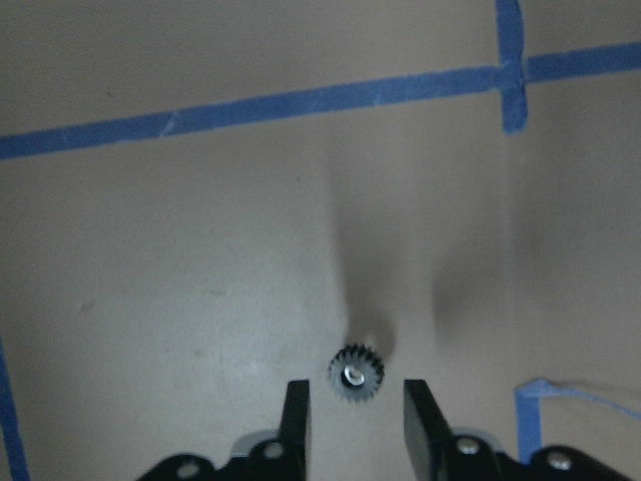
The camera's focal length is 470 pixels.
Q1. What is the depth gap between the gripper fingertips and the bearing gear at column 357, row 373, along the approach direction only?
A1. Around 3.5 cm to go.

